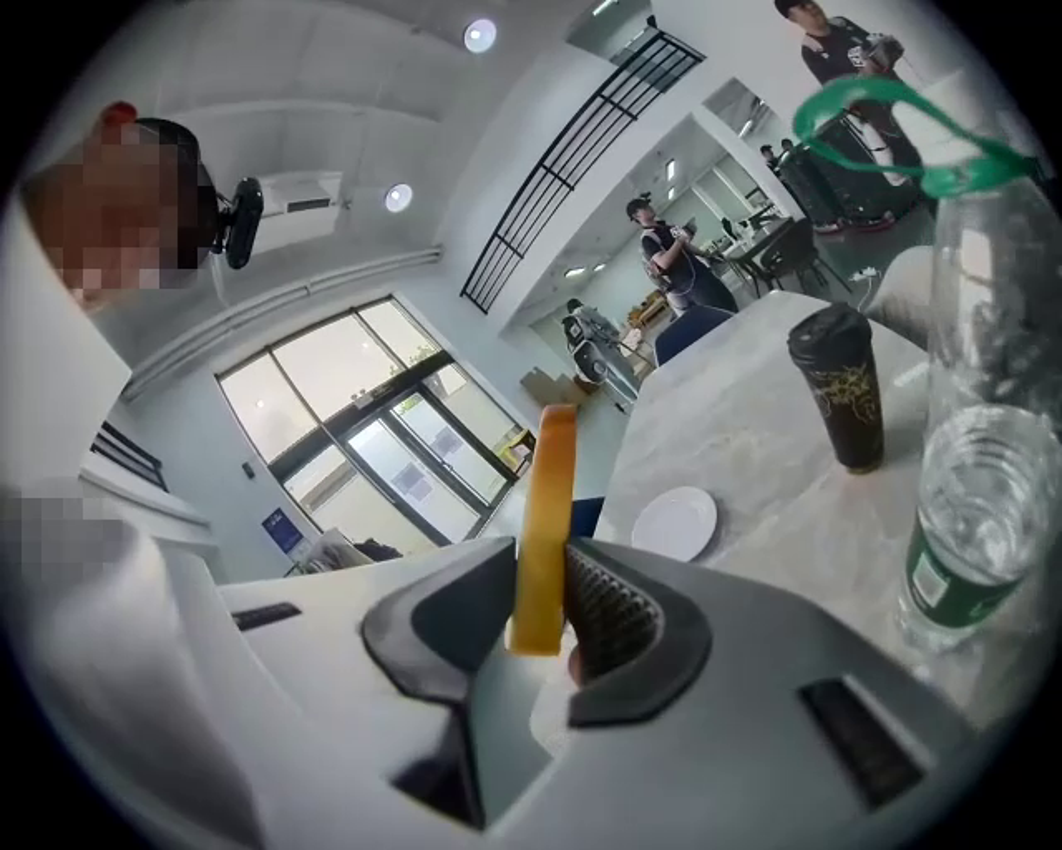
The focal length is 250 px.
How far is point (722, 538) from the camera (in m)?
0.288
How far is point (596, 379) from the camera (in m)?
2.625
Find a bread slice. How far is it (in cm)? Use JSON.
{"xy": [546, 483], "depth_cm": 11.9}
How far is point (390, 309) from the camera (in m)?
4.423
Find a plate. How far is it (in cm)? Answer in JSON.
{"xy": [676, 523], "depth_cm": 36.8}
